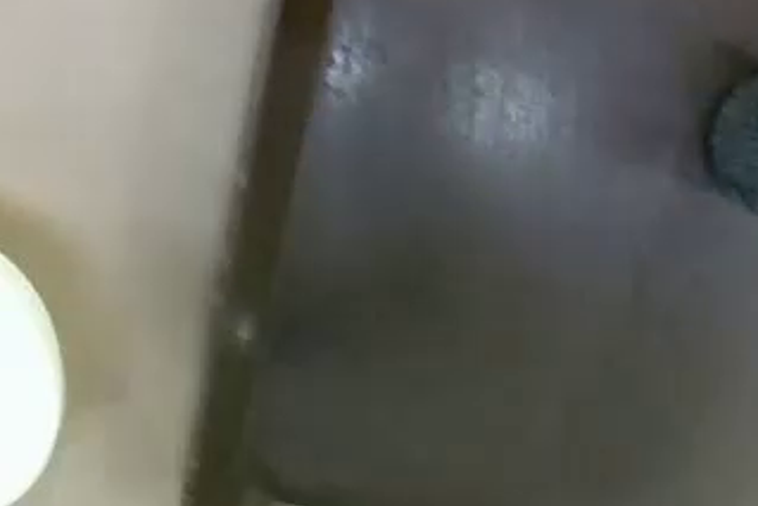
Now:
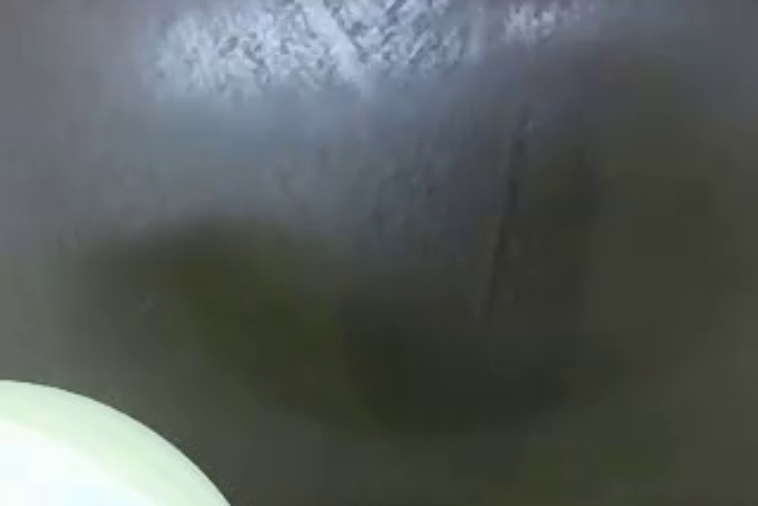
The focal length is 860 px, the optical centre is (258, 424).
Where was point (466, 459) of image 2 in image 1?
[593, 499]
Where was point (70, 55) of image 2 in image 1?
[487, 186]
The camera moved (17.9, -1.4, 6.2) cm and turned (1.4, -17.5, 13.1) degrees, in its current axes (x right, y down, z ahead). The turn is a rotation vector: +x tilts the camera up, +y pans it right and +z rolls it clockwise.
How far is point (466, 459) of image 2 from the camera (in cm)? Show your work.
Same point in image 1: (593, 499)
Lens distortion: too large to triangulate
Depth: about 20.9 cm
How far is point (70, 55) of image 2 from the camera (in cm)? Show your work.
Same point in image 1: (487, 186)
Lens distortion: too large to triangulate
Depth: about 18.1 cm
